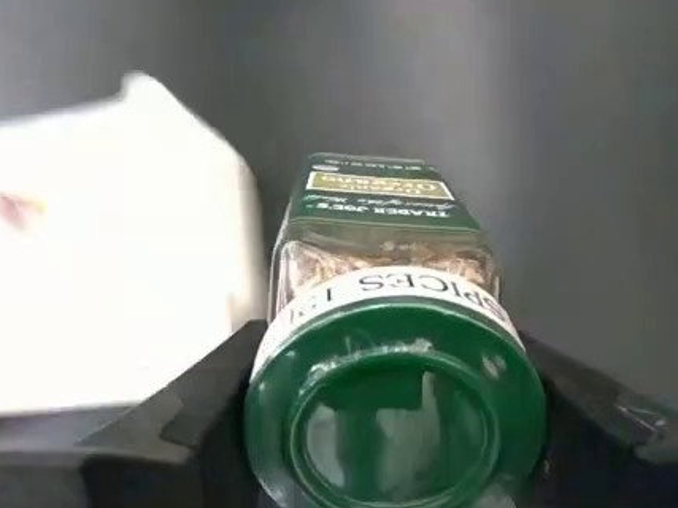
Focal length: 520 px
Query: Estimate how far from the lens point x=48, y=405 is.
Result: 0.271 meters
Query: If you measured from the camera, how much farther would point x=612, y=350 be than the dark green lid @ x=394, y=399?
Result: 0.212 meters
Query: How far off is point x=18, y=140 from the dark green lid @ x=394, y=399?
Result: 0.311 meters
